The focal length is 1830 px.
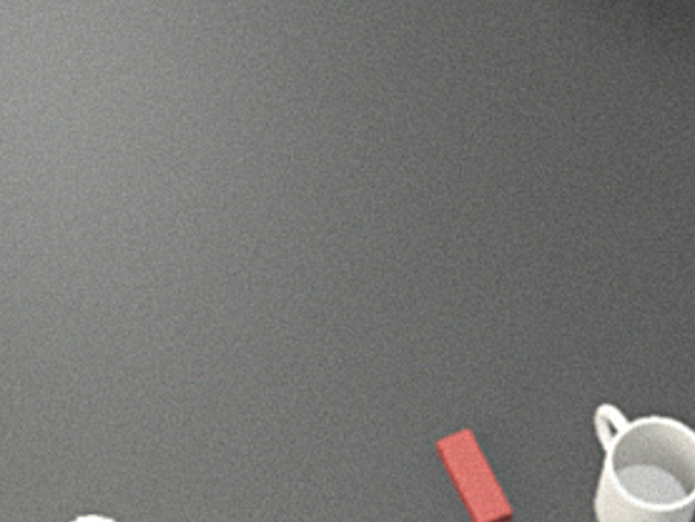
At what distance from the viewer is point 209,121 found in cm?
175.5

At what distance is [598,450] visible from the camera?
1.574 metres

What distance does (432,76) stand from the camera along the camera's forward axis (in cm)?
177.5

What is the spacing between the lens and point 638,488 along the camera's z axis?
5.090 feet
